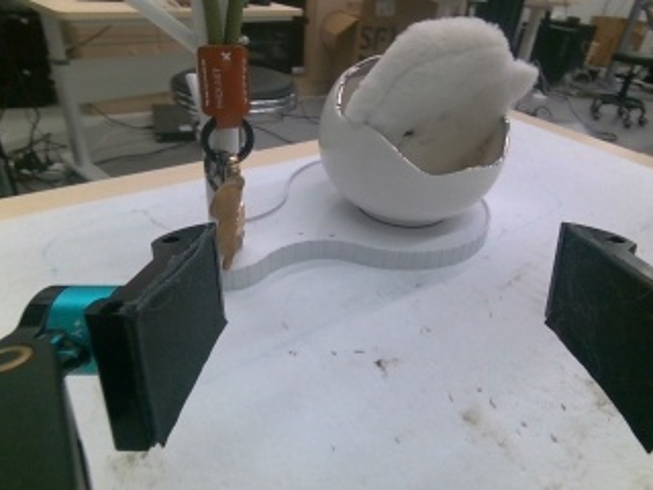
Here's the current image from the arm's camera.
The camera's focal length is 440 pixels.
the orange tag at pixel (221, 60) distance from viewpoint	8 in
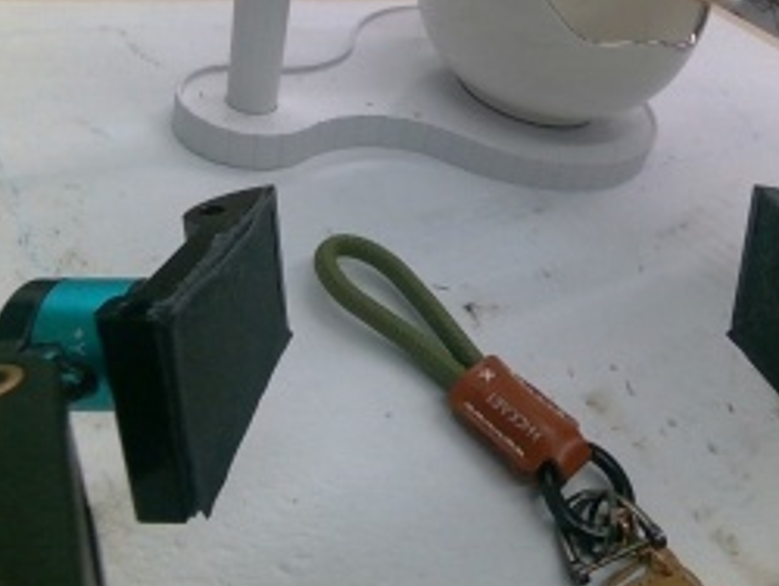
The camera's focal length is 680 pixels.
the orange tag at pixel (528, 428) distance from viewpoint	7 in
